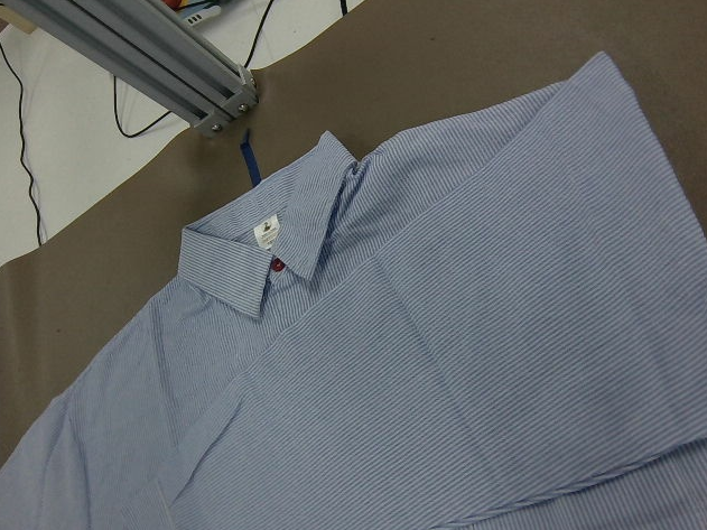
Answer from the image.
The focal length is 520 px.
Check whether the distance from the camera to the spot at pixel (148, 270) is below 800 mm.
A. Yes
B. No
A. Yes

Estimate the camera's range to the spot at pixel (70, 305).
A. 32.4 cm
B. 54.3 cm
B. 54.3 cm

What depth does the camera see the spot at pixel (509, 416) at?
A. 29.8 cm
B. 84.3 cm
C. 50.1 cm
A. 29.8 cm

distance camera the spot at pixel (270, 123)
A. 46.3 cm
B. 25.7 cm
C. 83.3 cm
A. 46.3 cm

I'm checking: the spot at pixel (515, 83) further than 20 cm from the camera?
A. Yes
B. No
A. Yes

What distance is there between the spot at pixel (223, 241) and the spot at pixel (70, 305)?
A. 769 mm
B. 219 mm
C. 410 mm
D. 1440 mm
B. 219 mm

